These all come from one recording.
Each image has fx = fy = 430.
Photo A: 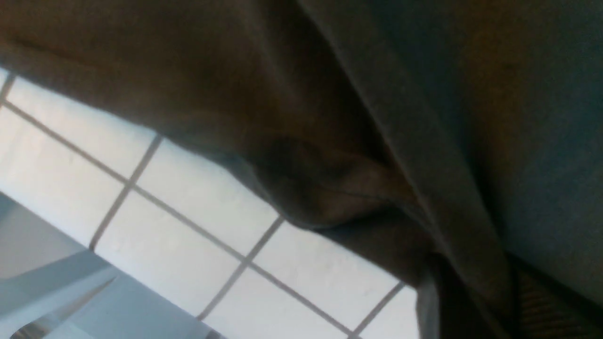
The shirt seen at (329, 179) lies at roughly 13.5 centimeters from the camera.
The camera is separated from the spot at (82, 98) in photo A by 14.3 centimeters.
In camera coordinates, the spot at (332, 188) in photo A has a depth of 13.6 centimeters.
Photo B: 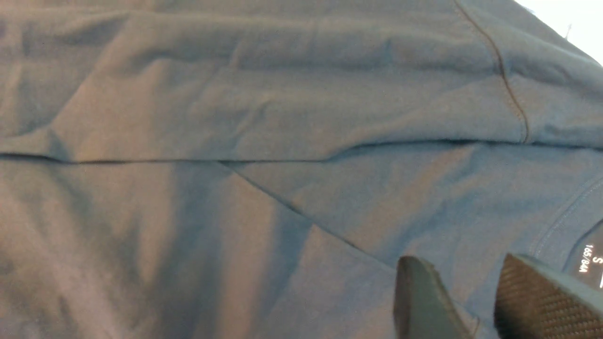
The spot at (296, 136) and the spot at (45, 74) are 14.9 centimeters apart.
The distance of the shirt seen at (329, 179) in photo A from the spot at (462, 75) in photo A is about 5.0 centimeters.
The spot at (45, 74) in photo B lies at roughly 24.8 centimeters from the camera.
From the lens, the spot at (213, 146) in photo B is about 25.6 centimeters away.
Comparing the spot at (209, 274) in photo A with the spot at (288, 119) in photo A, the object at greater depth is the spot at (209, 274) in photo A.
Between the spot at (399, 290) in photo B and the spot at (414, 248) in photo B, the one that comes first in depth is the spot at (399, 290) in photo B.
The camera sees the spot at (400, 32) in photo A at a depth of 12.6 centimeters.
